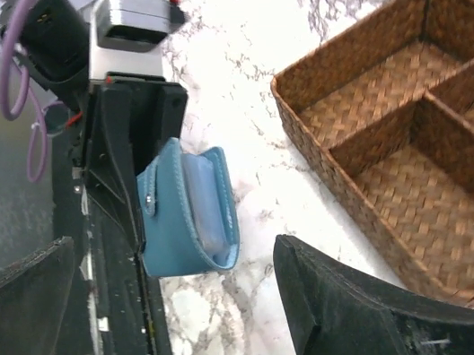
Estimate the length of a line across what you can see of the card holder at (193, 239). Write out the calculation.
Physical size: about 6.8 cm
Opposite edges: (184, 154), (193, 273)
Size in pixels = sqrt((193 - 184)^2 + (273 - 154)^2) = 119 px
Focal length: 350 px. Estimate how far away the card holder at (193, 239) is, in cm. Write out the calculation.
Distance = focal length * physical size / size in pixels = 350 * 6.8 / 119 = 20.0 cm
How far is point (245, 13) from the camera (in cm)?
54.5
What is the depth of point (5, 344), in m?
0.094
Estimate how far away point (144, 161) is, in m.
0.301
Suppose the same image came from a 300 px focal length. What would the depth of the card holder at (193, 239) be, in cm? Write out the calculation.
Distance = focal length * physical size / size in pixels = 300 * 6.8 / 119 = 17.1 cm
